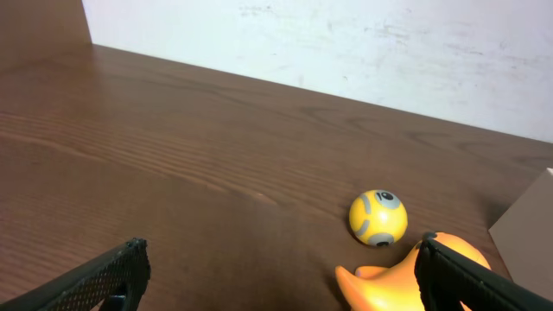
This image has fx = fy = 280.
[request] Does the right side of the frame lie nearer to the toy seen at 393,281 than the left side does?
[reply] yes
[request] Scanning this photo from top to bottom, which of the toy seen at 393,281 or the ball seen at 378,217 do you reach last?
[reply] the toy
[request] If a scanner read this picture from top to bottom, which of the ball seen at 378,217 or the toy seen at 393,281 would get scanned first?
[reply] the ball
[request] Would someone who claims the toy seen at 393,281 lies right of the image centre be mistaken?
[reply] no
